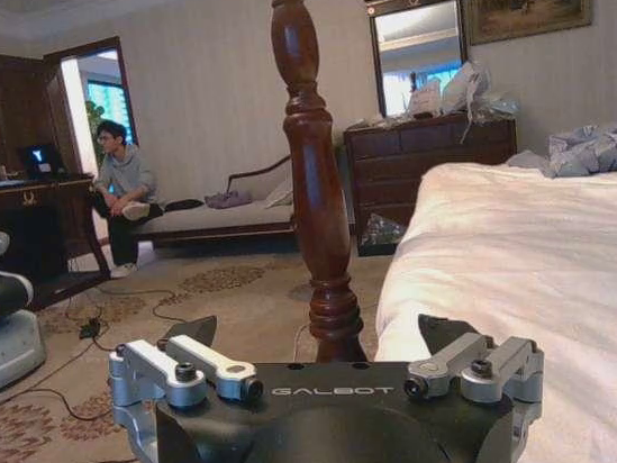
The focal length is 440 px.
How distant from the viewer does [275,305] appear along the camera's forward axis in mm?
2302

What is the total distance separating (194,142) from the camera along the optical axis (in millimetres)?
3961

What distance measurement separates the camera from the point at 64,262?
321.5 centimetres

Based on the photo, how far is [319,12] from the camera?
3.46 meters

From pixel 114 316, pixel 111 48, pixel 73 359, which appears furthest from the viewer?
pixel 111 48

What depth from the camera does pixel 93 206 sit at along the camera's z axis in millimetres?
3198

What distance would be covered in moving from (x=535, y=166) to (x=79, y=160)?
4266 mm

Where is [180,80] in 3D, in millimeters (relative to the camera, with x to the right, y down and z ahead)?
(-1141, -1350, 3883)

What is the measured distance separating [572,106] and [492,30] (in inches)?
30.59

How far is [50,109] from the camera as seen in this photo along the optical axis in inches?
162.33

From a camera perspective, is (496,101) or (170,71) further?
(170,71)

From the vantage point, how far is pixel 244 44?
3670 mm

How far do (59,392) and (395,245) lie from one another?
214.3cm

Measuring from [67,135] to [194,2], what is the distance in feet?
5.95

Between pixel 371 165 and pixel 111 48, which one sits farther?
pixel 111 48

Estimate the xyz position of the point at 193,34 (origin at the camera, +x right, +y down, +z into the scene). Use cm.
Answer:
(-99.2, -171.1, 376.3)

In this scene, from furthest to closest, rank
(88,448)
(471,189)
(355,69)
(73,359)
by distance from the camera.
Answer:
(355,69) > (73,359) > (88,448) > (471,189)

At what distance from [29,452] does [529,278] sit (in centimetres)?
145.7

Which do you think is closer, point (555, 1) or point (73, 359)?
point (73, 359)

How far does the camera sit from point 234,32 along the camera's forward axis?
3.67 meters

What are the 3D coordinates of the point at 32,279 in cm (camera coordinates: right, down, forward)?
(-186.5, 32.3, 292.5)

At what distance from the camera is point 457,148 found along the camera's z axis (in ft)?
9.77

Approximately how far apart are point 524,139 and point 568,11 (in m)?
0.89
